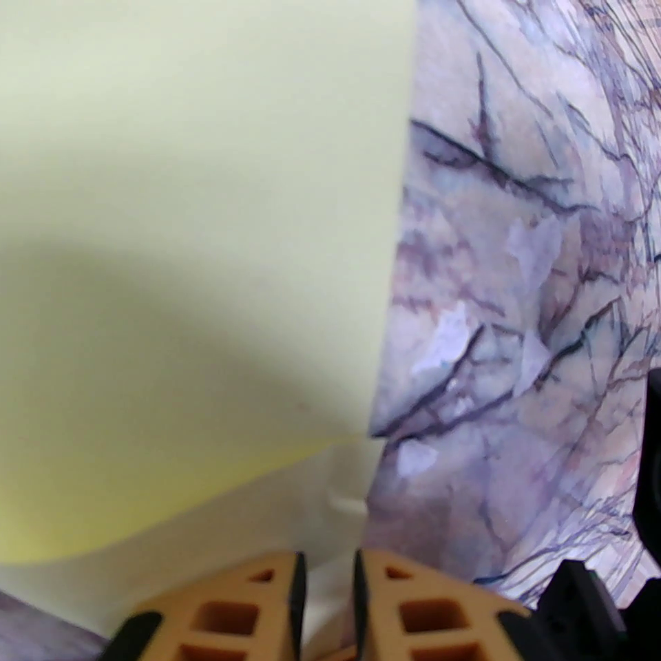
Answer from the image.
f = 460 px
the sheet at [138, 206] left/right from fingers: 23 mm to the left
